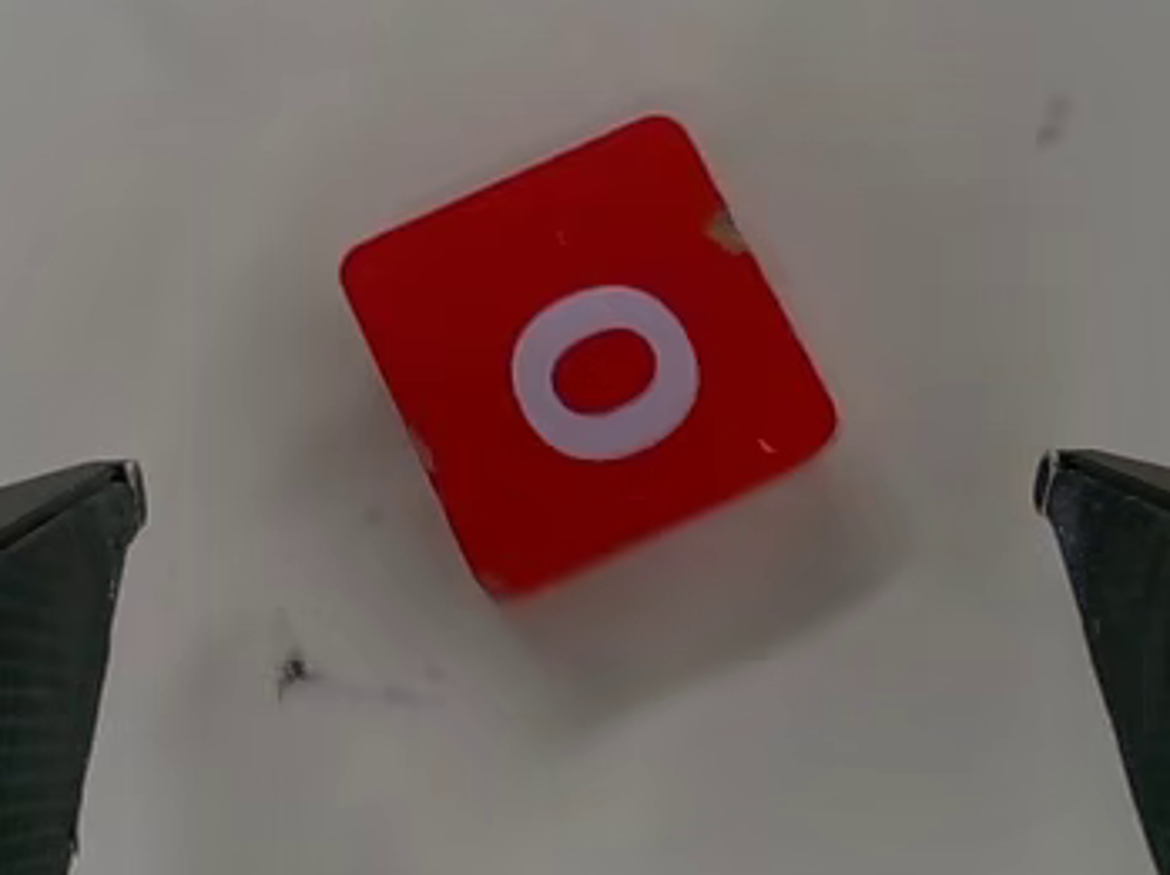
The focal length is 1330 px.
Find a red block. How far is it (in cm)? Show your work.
Location: (595, 367)
Opposite edges: (412, 432), (759, 273)
Size in the image = sqrt((759 - 412)^2 + (432 - 273)^2) = 382 px
Real size: about 3.2 cm
Distance = focal length * real size / size in the image = 1330 * 3.2 / 382 = 11.1 cm
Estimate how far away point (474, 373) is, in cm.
11.2
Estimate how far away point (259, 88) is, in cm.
13.8
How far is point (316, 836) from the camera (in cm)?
11.9
